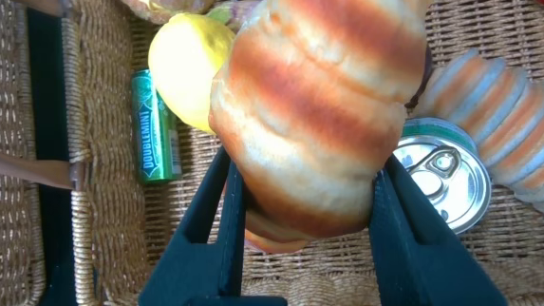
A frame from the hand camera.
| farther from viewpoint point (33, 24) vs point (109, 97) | point (33, 24) |
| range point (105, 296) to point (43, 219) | 12cm |
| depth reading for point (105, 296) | 18cm |
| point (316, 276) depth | 22cm |
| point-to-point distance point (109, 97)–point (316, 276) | 19cm |
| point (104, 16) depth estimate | 22cm |
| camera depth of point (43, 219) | 26cm |
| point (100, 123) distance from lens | 20cm |
